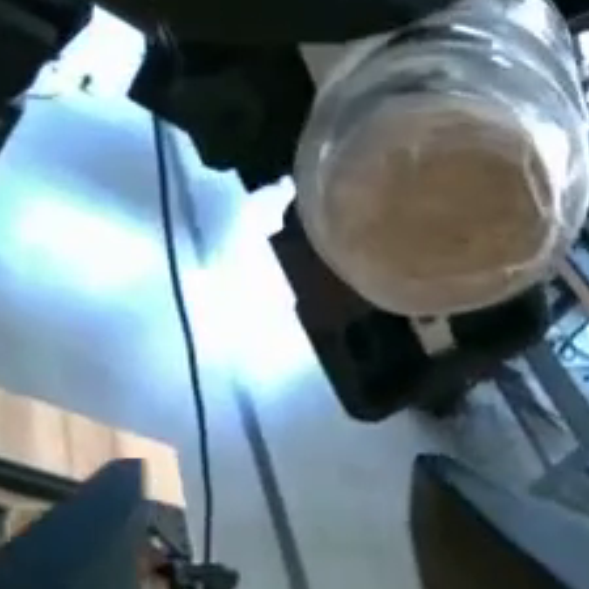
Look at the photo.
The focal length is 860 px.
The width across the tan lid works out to 3.2 cm.
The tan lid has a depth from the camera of 10.8 cm.
